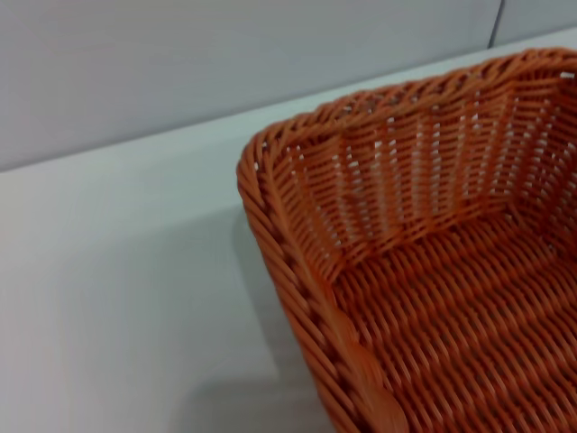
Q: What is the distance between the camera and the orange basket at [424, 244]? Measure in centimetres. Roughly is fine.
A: Approximately 37 centimetres.
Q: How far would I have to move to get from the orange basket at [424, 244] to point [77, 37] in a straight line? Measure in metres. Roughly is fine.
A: Approximately 0.26 metres.
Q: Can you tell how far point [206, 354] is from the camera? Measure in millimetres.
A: Approximately 322 millimetres.
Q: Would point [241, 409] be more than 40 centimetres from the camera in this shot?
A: No.
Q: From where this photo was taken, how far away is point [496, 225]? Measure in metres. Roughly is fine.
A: Approximately 0.37 metres.
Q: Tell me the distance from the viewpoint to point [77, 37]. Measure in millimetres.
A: Approximately 350 millimetres.
